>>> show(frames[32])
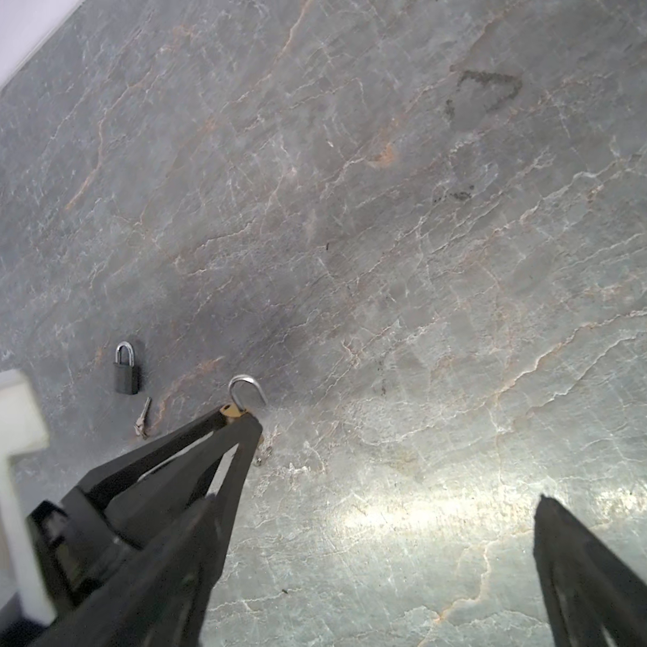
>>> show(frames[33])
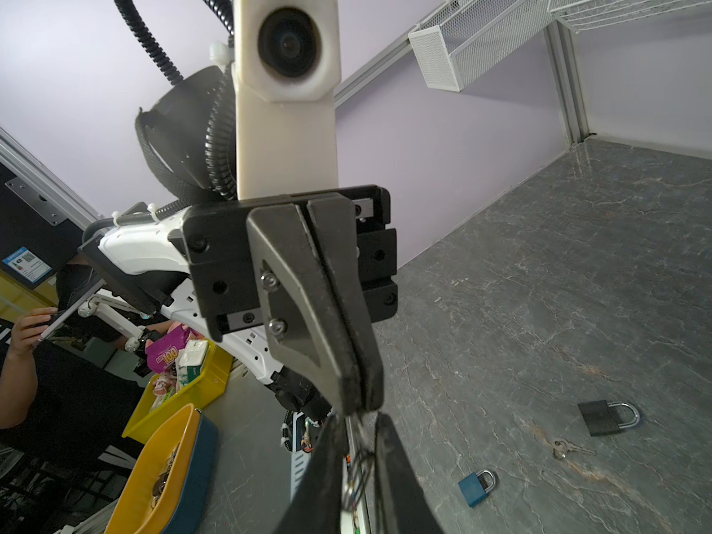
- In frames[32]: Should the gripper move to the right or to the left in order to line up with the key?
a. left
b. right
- a.
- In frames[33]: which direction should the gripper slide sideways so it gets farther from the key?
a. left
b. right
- a.
